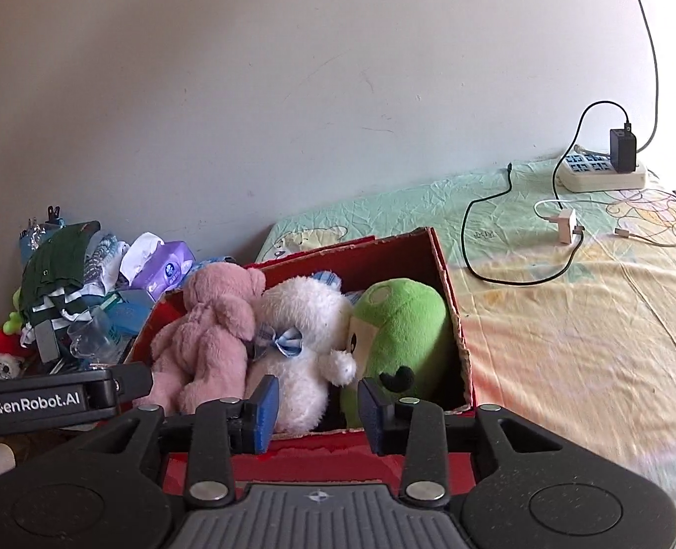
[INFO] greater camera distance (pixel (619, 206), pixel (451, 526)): Pixel (619, 206)
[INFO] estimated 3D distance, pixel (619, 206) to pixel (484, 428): 56.2 centimetres
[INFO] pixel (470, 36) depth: 51.5 centimetres
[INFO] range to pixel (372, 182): 70.3 centimetres
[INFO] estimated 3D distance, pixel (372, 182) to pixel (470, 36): 34.2 centimetres
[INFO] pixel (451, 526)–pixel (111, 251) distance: 82.1 centimetres
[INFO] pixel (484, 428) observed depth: 7.7 centimetres
